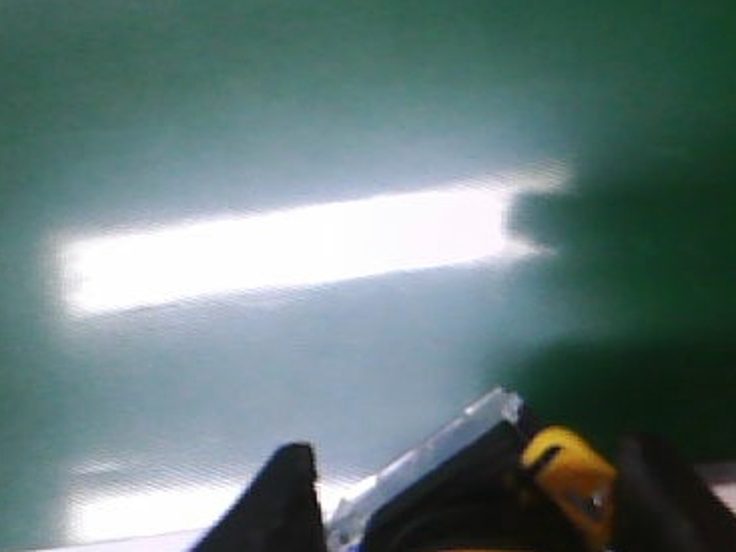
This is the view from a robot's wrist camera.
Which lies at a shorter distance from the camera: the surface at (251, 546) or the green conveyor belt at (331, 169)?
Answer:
surface at (251, 546)
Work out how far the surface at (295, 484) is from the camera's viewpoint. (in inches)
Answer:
4.0
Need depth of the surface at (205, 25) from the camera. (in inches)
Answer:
8.7
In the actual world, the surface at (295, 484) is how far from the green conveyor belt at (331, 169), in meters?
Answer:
0.124
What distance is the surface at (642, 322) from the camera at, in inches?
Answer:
8.0
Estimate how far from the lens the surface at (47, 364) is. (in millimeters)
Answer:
234
